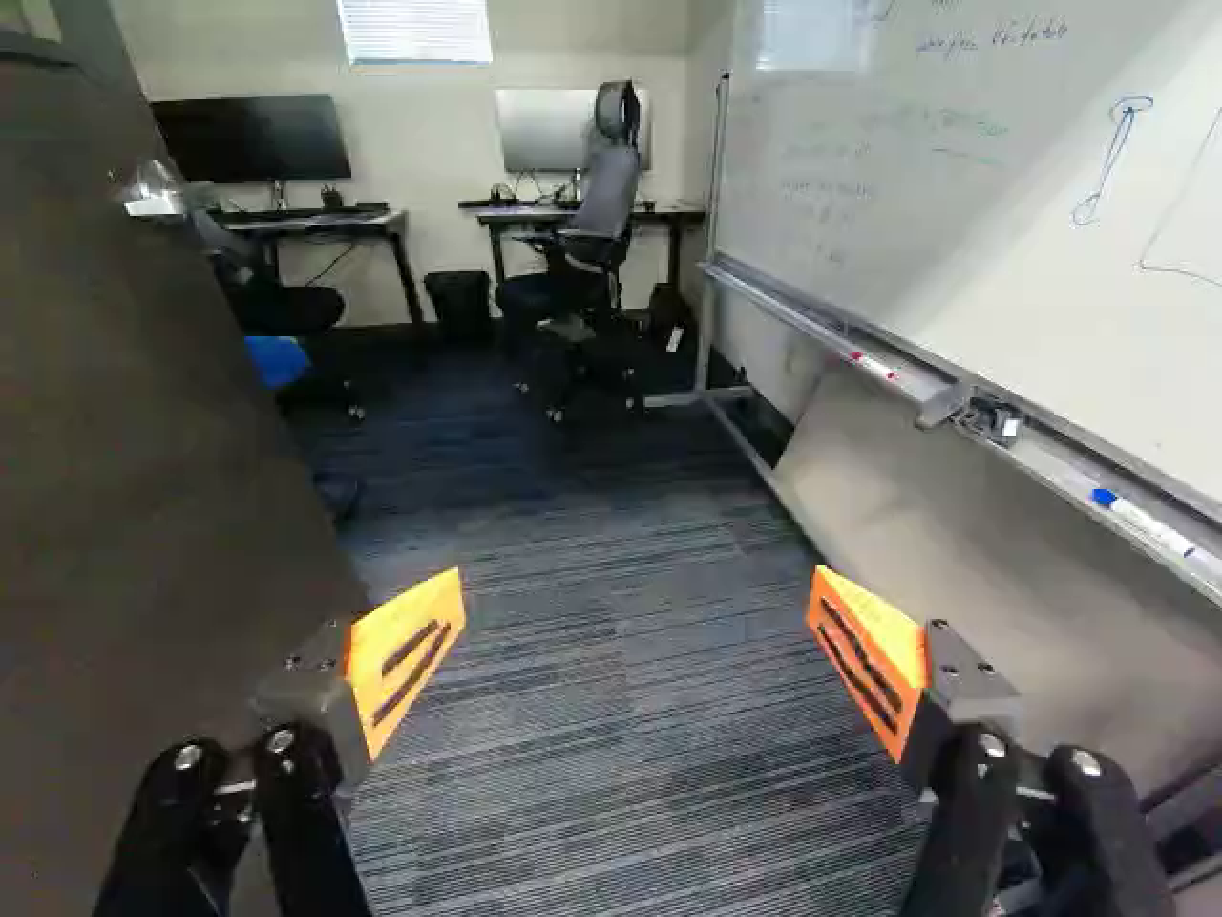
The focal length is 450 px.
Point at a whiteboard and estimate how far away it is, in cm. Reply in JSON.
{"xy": [982, 176], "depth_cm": 71.4}
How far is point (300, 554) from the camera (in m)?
0.856
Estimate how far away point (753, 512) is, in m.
1.588
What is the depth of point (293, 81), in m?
2.214
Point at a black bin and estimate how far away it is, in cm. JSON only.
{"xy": [455, 291], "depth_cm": 274.8}
